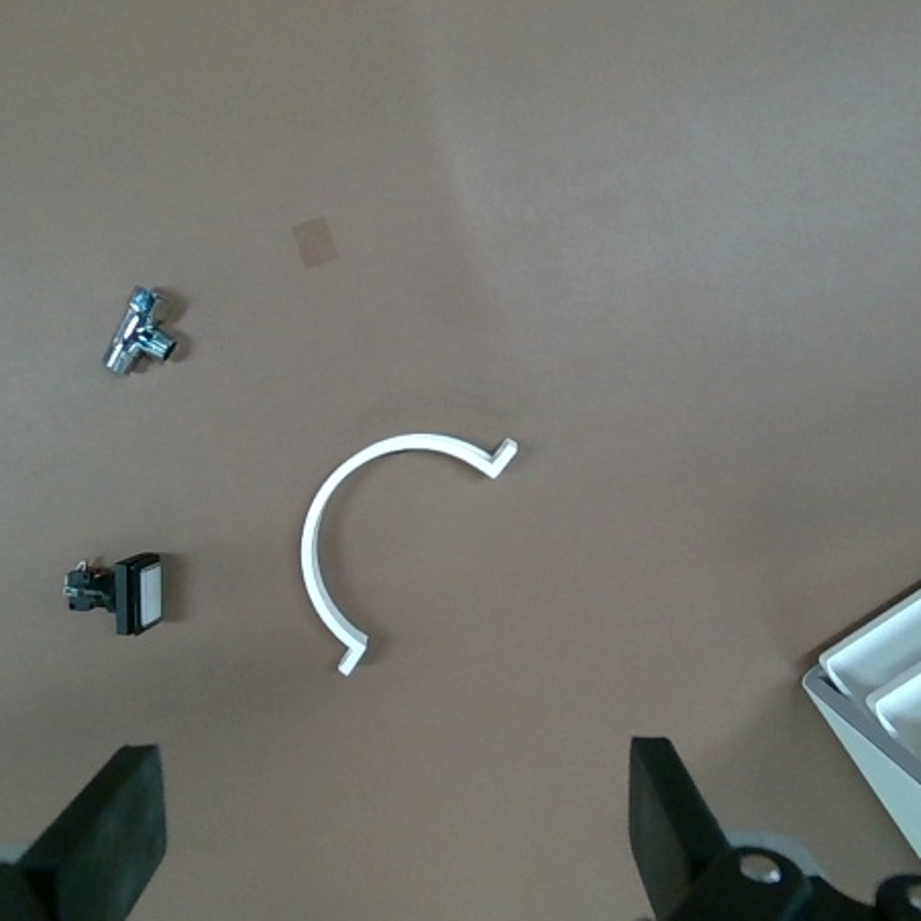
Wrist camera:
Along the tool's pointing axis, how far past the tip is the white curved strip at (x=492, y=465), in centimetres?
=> About 36.8 centimetres
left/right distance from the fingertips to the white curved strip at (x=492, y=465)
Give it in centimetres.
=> 3.7 centimetres right
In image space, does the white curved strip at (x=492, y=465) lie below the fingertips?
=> No
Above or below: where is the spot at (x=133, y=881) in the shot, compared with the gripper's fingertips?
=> Below
